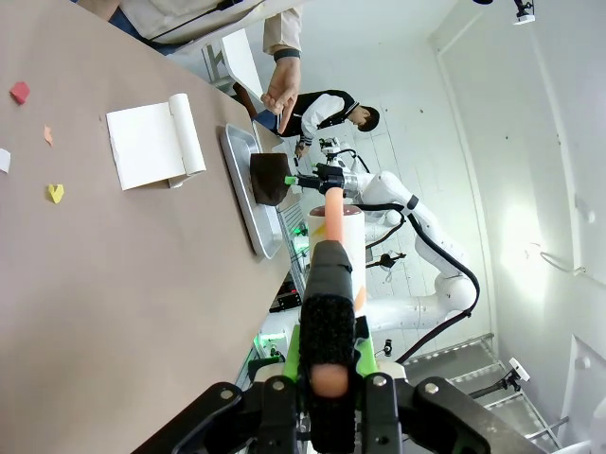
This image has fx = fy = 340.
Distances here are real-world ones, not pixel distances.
- the spot at x=199, y=30 → the spot at x=209, y=351 length: 632 mm.
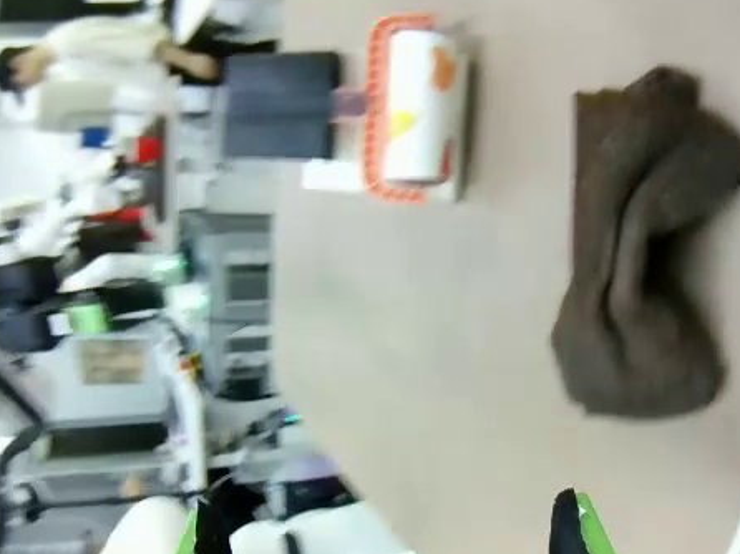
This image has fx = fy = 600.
- the spot at x=286, y=233 → the spot at x=221, y=284 length: 1398 mm.
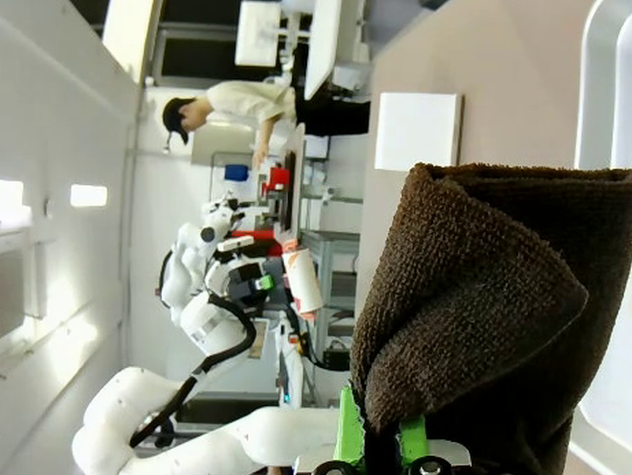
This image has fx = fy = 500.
- the spot at x=250, y=442 → the spot at x=56, y=67 length: 3314 mm.
